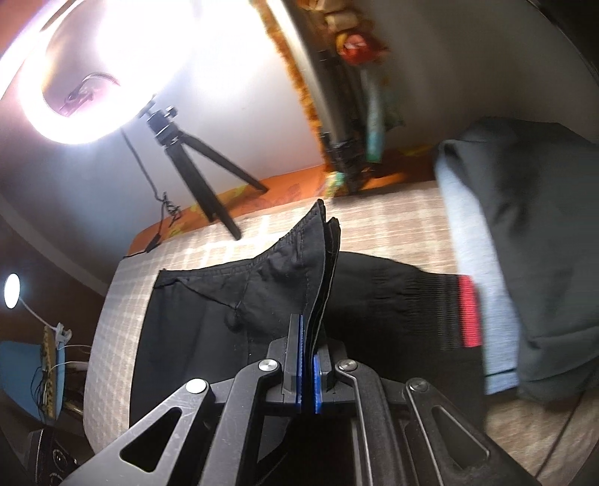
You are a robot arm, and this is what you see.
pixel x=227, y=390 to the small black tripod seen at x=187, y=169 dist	25.9 centimetres
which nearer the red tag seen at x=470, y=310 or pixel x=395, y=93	The red tag seen at x=470, y=310
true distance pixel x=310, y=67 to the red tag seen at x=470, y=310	22.6 centimetres
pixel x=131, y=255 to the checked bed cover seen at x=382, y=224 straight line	59.3 centimetres
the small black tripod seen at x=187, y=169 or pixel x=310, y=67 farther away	The small black tripod seen at x=187, y=169
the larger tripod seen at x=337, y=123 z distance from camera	19.0 centimetres
